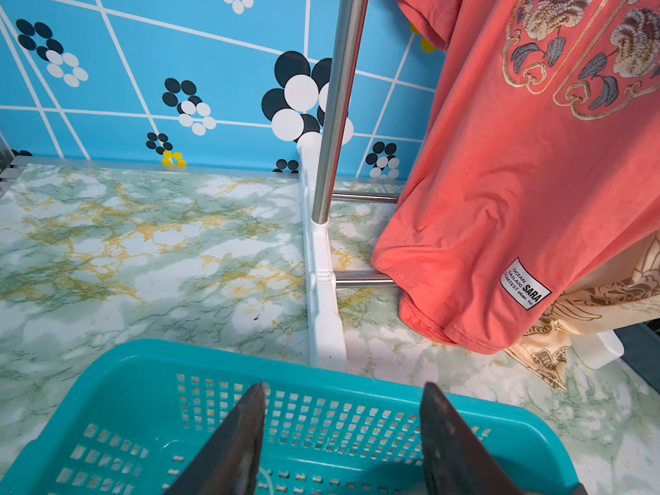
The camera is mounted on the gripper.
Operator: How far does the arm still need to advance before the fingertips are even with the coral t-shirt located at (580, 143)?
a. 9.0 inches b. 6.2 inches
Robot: a
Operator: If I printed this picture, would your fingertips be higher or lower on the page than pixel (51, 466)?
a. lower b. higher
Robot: b
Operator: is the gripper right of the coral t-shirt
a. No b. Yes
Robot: a
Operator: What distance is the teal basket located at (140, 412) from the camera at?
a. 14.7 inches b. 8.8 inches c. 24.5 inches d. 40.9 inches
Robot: b
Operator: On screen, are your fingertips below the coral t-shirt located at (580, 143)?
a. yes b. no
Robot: a
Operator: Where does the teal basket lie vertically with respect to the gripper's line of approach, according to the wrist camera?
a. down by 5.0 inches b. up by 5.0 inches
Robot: a
